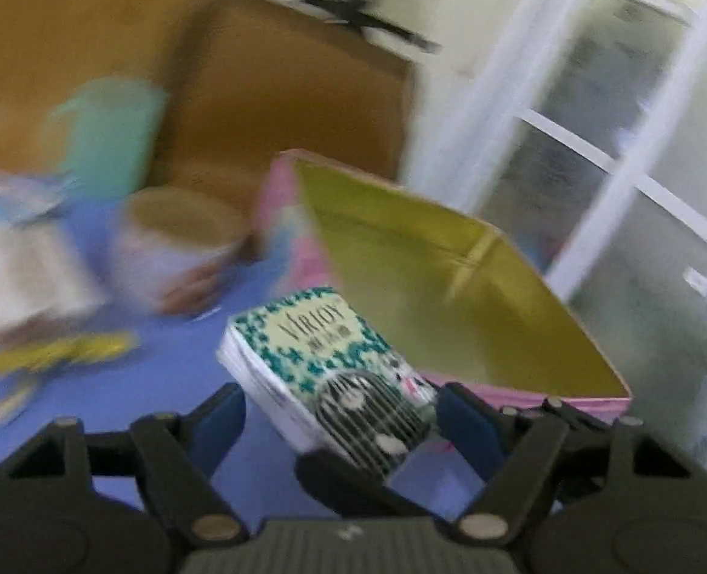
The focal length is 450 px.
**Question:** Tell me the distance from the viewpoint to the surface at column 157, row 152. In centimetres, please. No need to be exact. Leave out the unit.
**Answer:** 43

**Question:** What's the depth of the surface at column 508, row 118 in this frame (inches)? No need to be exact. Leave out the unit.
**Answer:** 26

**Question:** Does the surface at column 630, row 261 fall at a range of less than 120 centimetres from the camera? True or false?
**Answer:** True.

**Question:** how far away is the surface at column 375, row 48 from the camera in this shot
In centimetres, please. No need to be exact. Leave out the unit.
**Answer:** 51

